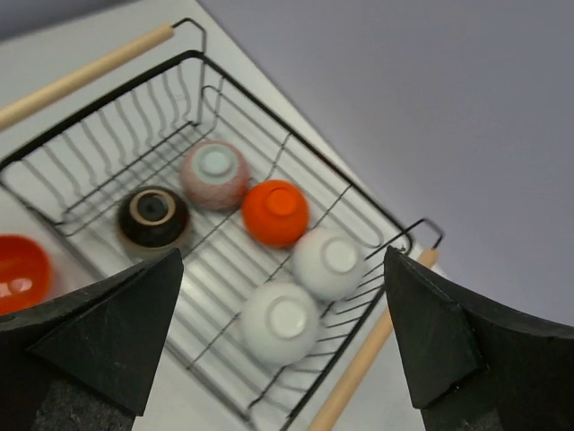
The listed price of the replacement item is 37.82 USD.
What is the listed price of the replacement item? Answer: The listed price of the replacement item is 37.82 USD.
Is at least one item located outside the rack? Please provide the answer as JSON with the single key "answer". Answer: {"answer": "yes"}
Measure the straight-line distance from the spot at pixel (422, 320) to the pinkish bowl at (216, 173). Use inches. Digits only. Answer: 18.0
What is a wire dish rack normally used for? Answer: It is normally used for holding washed dishes while they drain and dry.
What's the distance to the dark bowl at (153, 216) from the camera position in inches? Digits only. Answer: 18.6
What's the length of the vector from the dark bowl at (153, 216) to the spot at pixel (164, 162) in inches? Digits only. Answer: 5.9
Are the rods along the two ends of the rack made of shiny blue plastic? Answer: No, they appear to be light wood.
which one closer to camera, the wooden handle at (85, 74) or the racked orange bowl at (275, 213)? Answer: wooden handle
